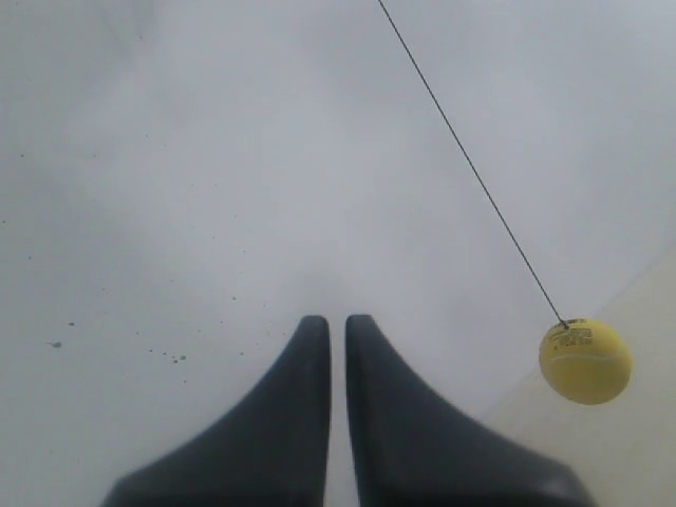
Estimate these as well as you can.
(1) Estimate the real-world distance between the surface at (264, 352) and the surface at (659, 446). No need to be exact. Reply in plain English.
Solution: The direct distance between the surface at (264, 352) and the surface at (659, 446) works out to 44 centimeters.
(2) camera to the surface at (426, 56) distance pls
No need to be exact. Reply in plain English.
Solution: The range from the camera to the surface at (426, 56) is 69 centimeters.
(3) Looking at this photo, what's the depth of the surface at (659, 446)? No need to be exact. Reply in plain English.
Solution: The camera sees the surface at (659, 446) at a depth of 55 centimeters.
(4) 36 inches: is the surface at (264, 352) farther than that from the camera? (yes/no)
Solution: no
